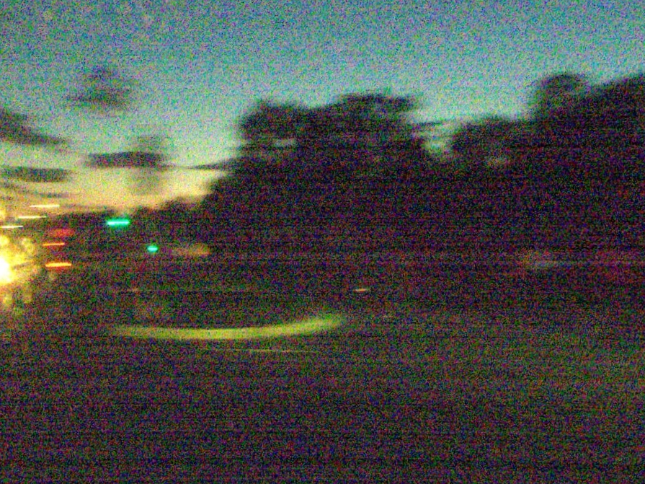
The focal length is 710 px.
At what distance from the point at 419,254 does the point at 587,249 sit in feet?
25.4

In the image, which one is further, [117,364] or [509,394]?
[117,364]

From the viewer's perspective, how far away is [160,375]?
26.9 ft

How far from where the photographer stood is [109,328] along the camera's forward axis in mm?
12583

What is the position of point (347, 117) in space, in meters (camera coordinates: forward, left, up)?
(44.81, -1.47, 7.45)

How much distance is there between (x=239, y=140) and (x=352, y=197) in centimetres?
1466

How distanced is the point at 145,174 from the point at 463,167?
59.6 metres

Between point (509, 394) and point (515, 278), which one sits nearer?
point (509, 394)

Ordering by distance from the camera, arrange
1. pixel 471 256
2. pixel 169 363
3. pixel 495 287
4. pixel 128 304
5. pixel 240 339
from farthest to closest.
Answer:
pixel 471 256
pixel 495 287
pixel 128 304
pixel 240 339
pixel 169 363

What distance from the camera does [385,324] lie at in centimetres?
1458

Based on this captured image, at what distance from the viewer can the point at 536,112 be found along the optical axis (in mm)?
64936

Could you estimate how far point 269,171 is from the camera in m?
59.3

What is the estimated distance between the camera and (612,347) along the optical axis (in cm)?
1215

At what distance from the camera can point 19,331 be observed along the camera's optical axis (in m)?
12.8

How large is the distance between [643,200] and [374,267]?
47.5 ft

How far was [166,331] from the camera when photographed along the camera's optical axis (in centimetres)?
1164

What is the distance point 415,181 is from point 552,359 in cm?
3514

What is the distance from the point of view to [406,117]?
46286mm

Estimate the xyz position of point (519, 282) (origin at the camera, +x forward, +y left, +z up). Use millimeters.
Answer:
(28067, -7410, -1510)

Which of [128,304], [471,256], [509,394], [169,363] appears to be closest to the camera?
[509,394]

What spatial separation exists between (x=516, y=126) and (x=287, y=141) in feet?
67.5

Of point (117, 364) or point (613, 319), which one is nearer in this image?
point (117, 364)

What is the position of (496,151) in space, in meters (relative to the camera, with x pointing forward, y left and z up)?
(64.29, -14.89, 7.51)
